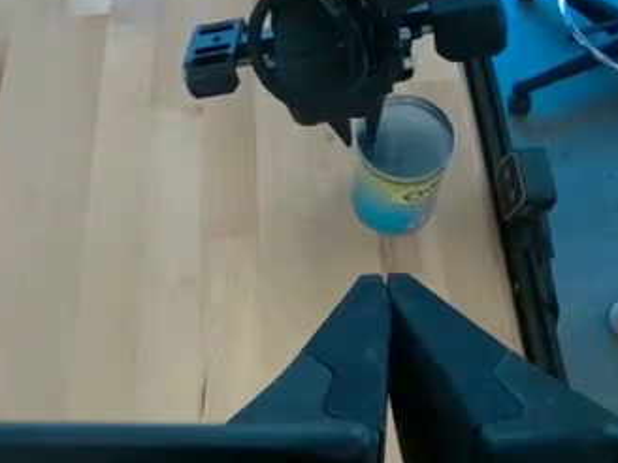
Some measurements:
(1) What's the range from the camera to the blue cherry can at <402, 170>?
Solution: ~41.0 centimetres
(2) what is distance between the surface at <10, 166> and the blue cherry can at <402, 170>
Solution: ~34.2 centimetres
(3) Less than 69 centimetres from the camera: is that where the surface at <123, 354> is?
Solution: yes
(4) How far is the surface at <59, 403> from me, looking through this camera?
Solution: ~45.1 centimetres
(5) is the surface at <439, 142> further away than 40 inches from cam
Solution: no
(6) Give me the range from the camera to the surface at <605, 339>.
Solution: ~127.0 centimetres
